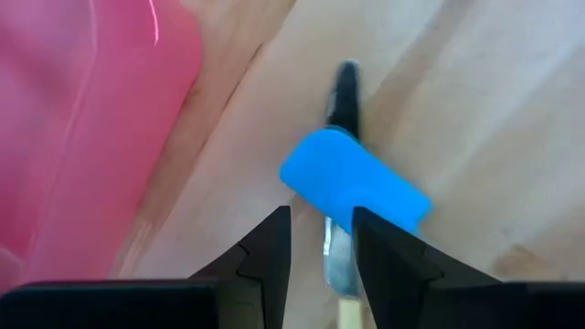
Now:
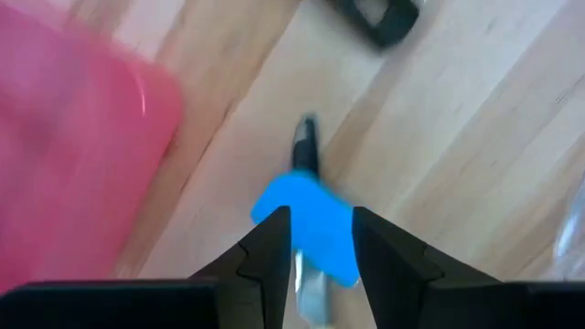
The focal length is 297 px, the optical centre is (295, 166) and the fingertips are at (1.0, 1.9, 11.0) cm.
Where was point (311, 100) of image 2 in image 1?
[353, 43]
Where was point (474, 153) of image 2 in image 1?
[550, 115]
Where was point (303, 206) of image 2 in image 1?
[339, 166]
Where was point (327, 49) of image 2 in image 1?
out of view
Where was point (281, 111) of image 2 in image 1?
[317, 59]
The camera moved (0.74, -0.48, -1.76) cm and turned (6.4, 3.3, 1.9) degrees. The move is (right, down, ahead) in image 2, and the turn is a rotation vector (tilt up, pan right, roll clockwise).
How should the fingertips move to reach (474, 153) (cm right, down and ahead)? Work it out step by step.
Same point in image 1: (550, 115)
Lens distortion: small
Corrected for the turn = (550, 115) rotated by (-6.4, -3.3, -1.9) degrees = (517, 143)
Parallax in x = 517 - 474 = 43 px
Pixels from centre = 517 - 295 = 222 px
Depth = (focal length · move right - pixels from centre · move ahead) / parallax = (297 · 0.74 - 222 · (-1.76)) / 43 = (219.78 - (-390.72)) / 43 = 610.5 / 43 = 14.2 cm
Right of the camera = (x - centre x) · depth / focal length = (474 - 295) · 14.2 / 297 = 8.6 cm
Down from the camera = (y - centre y) · depth / focal length = (153 - 166) · 14.2 / 297 = -0.6 cm
From the fingertips = (right, down, depth) - fingertips = (8.6, -0.6, 14.2) - (1.0, 1.9, 11.0) = (7.6, -2.5, 3.2) cm
Between the fingers? no
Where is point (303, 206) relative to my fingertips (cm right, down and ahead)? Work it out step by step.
Same point in image 1: (339, 166)
Lens distortion: small
Corrected for the turn = (339, 166) rotated by (-6.4, -3.3, -1.9) degrees = (322, 198)
Parallax in x = 322 - 303 = 19 px
Pixels from centre = 322 - 295 = 27 px
Depth = (focal length · move right - pixels from centre · move ahead) / parallax = (297 · 0.74 - 27 · (-1.76)) / 19 = (219.78 - (-47.52)) / 19 = 267.3 / 19 = 14.1 cm
Right of the camera = (x - centre x) · depth / focal length = (303 - 295) · 14.1 / 297 = 0.4 cm
Down from the camera = (y - centre y) · depth / focal length = (206 - 166) · 14.1 / 297 = 1.9 cm
From the fingertips = (right, down, depth) - fingertips = (0.4, 1.9, 14.1) - (1.0, 1.9, 11.0) = (-0.6, 0.0, 3.1) cm
Between the fingers? no
